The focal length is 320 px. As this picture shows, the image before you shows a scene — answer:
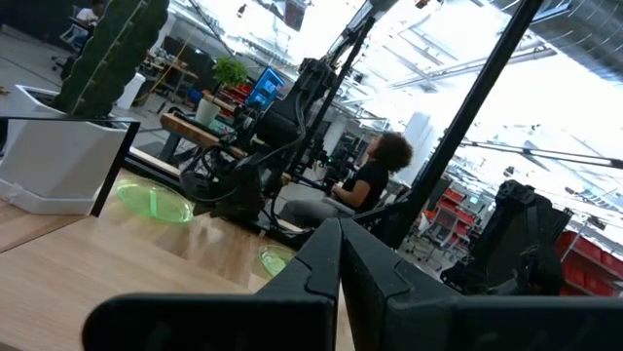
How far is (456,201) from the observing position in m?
4.731

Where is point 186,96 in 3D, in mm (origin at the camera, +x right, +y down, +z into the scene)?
(-1937, -1245, 4788)

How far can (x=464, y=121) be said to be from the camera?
0.806 metres

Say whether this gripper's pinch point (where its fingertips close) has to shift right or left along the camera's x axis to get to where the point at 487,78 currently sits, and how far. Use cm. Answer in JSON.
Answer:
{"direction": "right", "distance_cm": 43.2}

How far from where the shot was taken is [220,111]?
6.871 feet

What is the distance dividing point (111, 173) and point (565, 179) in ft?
17.639

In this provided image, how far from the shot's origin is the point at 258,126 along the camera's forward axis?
52.7 centimetres

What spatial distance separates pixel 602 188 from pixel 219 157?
5136 millimetres

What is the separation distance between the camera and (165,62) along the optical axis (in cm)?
471.0

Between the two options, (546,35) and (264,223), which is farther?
(546,35)

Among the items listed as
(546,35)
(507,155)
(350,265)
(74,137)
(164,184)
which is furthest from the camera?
(507,155)

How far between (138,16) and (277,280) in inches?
19.65

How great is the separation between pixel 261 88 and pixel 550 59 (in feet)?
8.967

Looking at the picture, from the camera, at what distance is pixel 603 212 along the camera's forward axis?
12.951ft

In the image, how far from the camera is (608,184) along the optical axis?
3941 mm

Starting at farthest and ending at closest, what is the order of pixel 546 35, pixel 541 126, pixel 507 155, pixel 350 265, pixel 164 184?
pixel 507 155
pixel 541 126
pixel 546 35
pixel 164 184
pixel 350 265

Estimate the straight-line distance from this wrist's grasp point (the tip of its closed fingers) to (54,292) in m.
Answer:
0.290

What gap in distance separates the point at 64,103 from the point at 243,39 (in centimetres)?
499.6

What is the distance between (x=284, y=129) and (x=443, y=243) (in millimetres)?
4772

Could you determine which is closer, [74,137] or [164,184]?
[74,137]

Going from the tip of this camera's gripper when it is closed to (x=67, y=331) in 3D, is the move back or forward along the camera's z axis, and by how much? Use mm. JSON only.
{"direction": "forward", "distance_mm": 134}

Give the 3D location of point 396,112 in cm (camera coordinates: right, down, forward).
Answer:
(132.2, -103.4, 500.4)

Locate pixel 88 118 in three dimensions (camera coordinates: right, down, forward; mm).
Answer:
(-308, -81, 427)

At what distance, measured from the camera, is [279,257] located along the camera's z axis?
0.704 metres

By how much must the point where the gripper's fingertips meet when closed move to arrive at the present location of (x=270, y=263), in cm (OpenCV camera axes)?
(-10.0, 15.8, 54.1)

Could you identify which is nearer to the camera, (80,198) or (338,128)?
(80,198)

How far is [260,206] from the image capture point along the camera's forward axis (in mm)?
635
